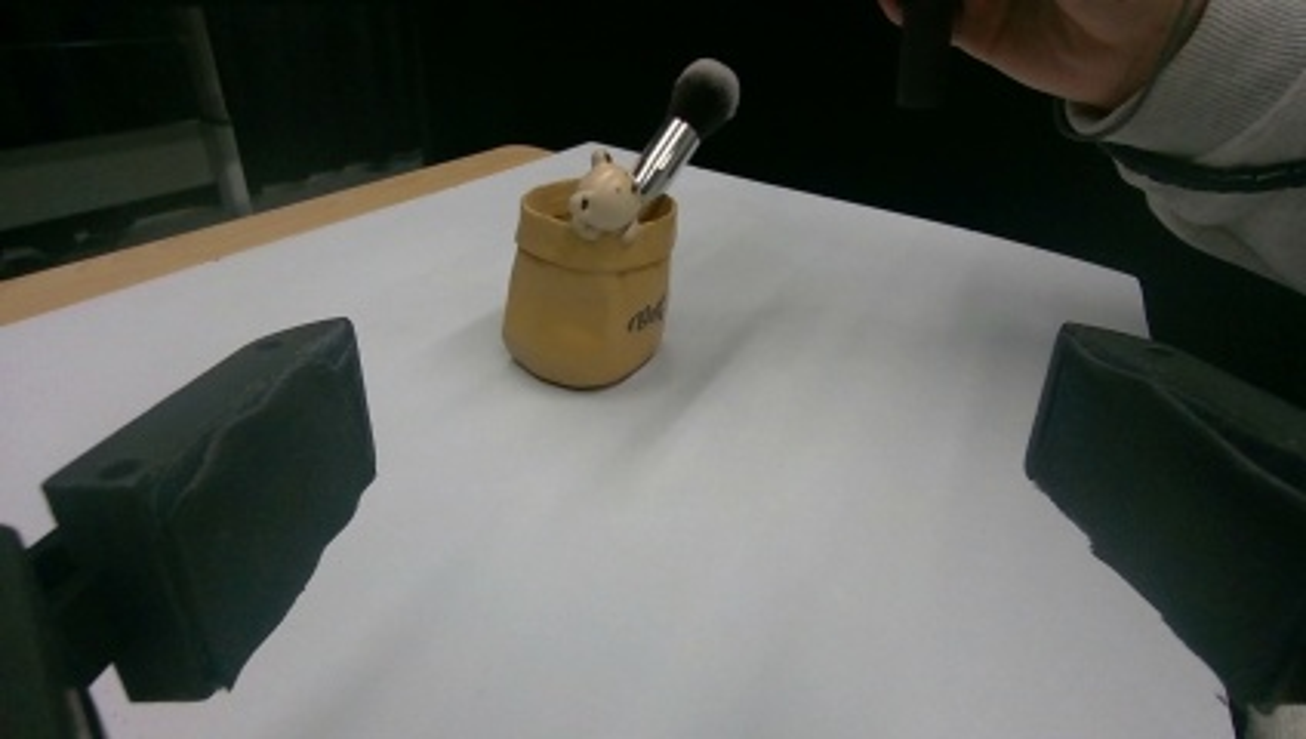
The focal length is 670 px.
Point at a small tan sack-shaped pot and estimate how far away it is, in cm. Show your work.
Location: (586, 284)
Edge pixels: (513, 274), (665, 297)
Size in pixels = sqrt((665 - 513)^2 + (297 - 274)^2) = 154 px
Physical size ≈ 7.1 cm
Distance = focal length * physical size / size in pixels = 670 * 7.1 / 154 = 30.9 cm
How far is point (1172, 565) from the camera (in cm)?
6.9
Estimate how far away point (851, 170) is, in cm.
87.2
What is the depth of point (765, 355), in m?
0.362
